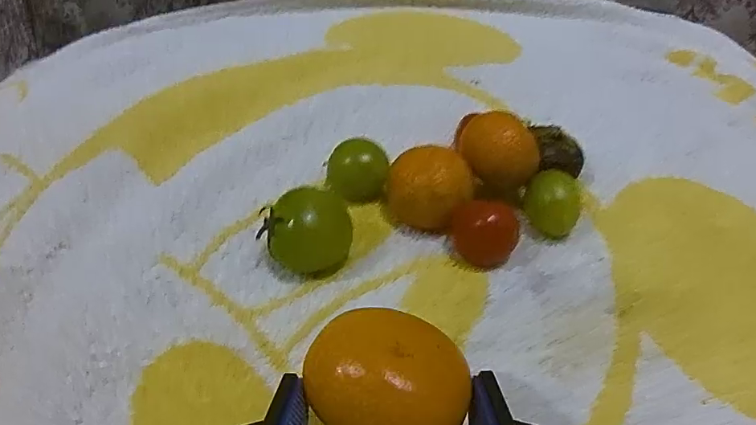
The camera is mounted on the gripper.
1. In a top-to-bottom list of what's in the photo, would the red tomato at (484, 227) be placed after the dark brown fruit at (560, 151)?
yes
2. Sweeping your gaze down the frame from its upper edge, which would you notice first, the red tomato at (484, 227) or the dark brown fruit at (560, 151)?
the dark brown fruit
